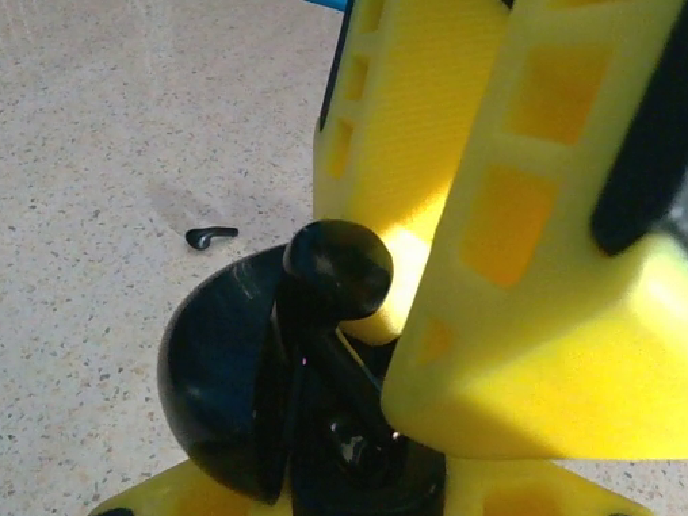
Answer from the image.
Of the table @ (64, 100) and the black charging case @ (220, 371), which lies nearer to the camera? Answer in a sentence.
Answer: In this photo, of the table @ (64, 100) and the black charging case @ (220, 371), the one closer to the camera is the black charging case.
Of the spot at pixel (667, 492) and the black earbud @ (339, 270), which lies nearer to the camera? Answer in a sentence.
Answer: In this photo, of the spot at pixel (667, 492) and the black earbud @ (339, 270), the one closer to the camera is the black earbud @ (339, 270).
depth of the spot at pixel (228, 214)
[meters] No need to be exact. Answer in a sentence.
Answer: Relative to the camera, the spot at pixel (228, 214) sits at a depth of 0.35 m.
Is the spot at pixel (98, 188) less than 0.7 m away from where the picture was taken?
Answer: Yep
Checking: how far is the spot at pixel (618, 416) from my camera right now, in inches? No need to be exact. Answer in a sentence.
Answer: The distance from the camera to the spot at pixel (618, 416) is 2 in.
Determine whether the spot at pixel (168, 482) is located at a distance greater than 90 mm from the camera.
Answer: Nope
